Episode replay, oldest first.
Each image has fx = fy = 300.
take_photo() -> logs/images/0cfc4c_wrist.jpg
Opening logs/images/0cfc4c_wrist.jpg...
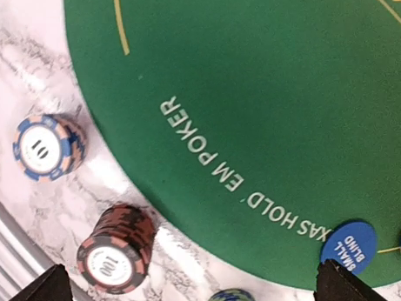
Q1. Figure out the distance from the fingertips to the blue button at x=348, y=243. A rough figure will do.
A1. 0.15 meters.

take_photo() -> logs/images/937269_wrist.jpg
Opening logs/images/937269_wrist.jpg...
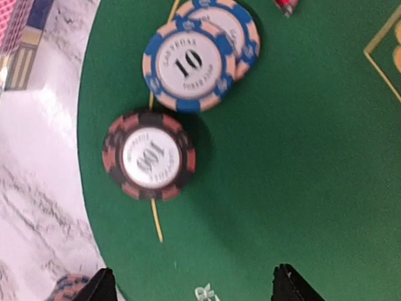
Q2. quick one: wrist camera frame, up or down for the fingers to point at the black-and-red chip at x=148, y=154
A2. Up.

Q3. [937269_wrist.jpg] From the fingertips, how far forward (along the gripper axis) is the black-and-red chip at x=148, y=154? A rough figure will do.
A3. 0.05 meters.

